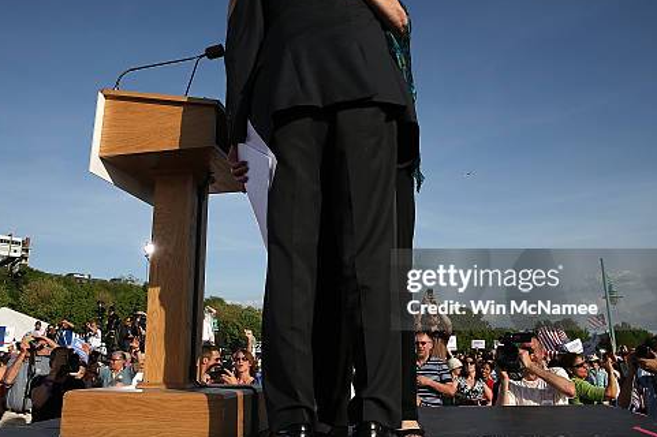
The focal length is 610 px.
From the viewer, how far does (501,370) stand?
5.61 metres

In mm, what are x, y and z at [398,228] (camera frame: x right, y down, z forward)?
(220, 32, 1950)

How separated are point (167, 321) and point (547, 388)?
4530 millimetres

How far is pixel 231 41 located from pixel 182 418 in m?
1.09

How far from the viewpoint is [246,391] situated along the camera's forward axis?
6.51 feet

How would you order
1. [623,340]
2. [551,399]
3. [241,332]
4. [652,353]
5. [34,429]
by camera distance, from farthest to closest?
[241,332] → [623,340] → [551,399] → [652,353] → [34,429]

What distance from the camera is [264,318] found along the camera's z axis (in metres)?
1.65

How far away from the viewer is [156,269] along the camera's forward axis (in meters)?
2.03

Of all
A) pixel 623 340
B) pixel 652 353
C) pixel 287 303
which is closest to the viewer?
pixel 287 303

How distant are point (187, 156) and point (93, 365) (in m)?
7.93

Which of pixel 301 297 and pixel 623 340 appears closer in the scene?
pixel 301 297

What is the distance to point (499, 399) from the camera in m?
5.44

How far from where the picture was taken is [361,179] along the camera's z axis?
5.34ft

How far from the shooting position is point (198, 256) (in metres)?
2.14

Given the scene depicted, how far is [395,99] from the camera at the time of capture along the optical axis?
167 centimetres

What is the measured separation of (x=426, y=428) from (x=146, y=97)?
1.44m

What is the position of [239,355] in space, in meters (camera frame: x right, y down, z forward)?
(-1.15, 1.78, 8.01)

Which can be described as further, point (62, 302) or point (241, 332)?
point (241, 332)

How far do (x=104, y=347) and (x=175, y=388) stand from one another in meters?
14.7

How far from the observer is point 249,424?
1.91 metres

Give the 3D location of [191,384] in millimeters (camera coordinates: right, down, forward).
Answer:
(-449, 544, 2027)

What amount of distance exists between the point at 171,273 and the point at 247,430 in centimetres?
56

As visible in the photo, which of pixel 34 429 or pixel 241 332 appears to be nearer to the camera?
pixel 34 429
